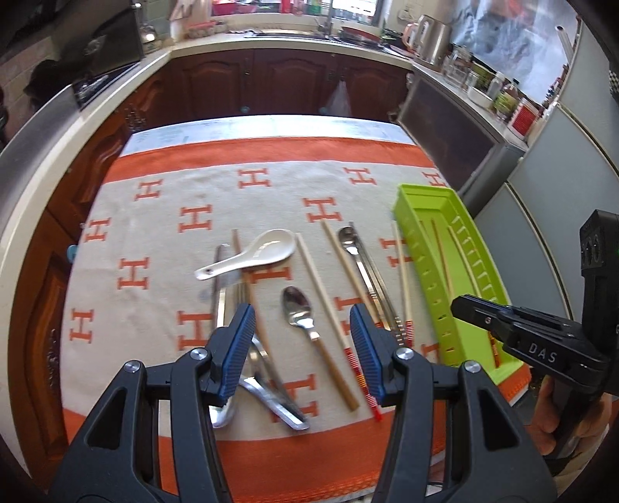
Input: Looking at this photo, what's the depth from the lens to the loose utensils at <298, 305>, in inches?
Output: Depth: 9.6 in.
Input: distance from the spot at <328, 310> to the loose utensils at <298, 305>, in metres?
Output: I get 0.034 m.
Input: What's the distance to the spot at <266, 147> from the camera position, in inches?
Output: That's 15.6 in.
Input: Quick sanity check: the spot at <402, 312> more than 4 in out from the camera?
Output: Yes
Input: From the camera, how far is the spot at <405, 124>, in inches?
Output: 38.6 in from the camera.
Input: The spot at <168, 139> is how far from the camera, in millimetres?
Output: Its depth is about 399 mm.
